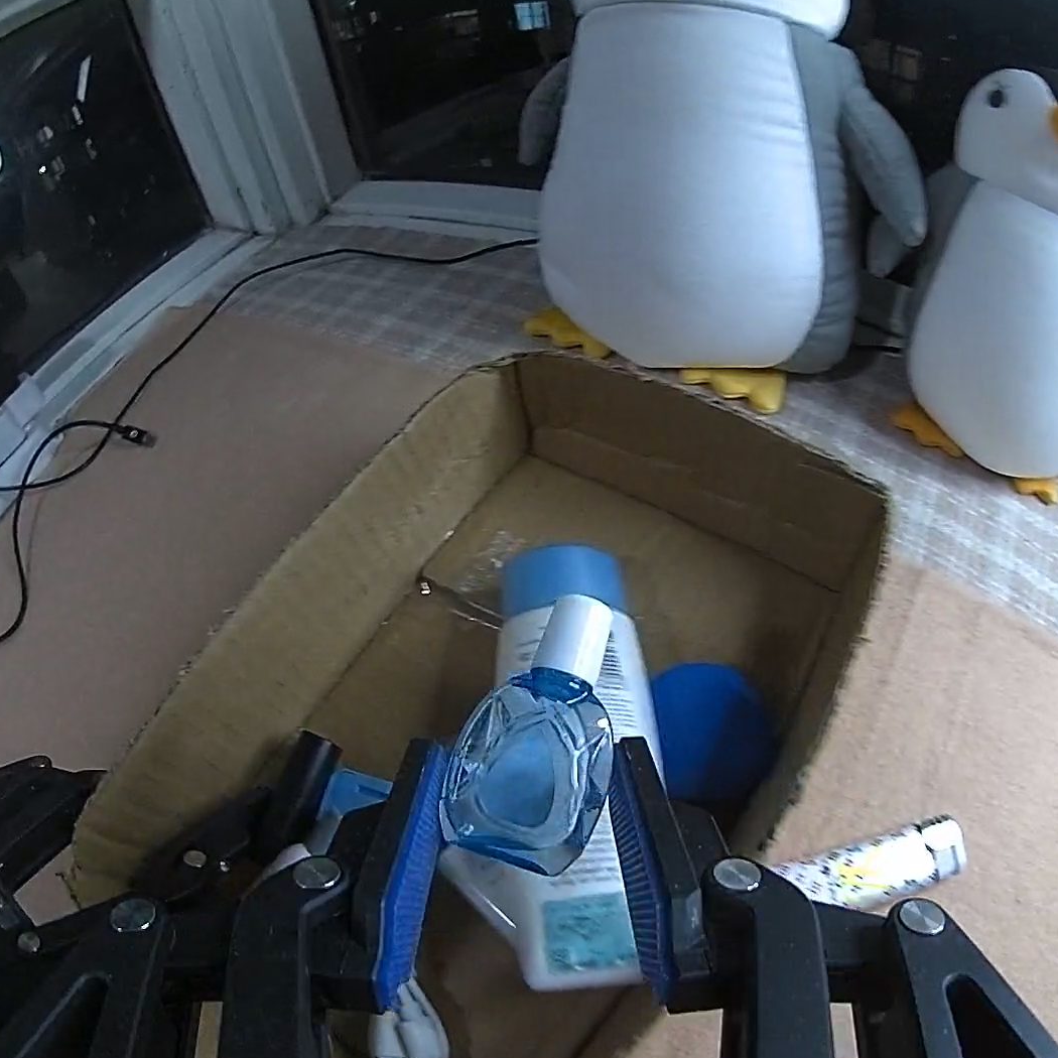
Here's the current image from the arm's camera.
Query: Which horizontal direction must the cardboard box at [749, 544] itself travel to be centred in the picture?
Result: Left
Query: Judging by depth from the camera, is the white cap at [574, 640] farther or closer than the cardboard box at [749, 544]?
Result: Closer
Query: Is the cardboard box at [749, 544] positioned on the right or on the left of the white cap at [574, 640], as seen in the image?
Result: Right
